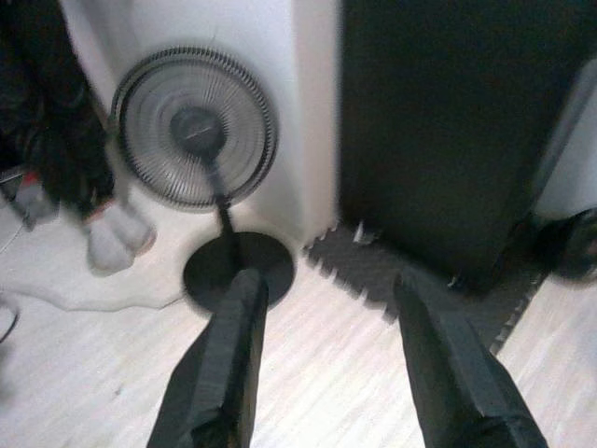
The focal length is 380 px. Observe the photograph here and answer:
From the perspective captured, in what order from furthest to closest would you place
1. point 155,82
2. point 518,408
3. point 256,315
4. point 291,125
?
point 291,125 → point 155,82 → point 256,315 → point 518,408

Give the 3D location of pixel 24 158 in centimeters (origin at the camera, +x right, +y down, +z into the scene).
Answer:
(-73.8, -17.7, 100.8)

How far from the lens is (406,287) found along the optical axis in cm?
9.5

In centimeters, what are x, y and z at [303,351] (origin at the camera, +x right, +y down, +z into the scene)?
(0.6, 30.1, 90.0)

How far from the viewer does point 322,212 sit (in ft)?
3.640

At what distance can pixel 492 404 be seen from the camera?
0.204 ft

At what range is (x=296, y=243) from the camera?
3.739 ft

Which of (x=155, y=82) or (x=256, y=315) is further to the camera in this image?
(x=155, y=82)

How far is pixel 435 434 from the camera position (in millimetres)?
74

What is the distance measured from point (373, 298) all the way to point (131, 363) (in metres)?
0.612

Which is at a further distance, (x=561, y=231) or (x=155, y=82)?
(x=561, y=231)

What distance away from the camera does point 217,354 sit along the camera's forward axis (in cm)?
7.0

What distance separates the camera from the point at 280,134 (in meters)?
0.936

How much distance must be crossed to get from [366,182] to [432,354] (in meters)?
0.926

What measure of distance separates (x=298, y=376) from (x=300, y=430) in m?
0.113

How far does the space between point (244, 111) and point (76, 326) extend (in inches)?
28.07

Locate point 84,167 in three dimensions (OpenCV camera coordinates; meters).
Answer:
(-0.633, -0.166, 1.104)

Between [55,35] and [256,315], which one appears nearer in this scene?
[256,315]

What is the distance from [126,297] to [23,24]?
70.2 centimetres

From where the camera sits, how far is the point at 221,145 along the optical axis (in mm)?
787

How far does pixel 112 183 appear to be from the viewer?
1.192m

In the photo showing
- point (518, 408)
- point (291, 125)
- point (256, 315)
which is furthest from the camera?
point (291, 125)

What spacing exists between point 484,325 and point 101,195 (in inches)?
44.58
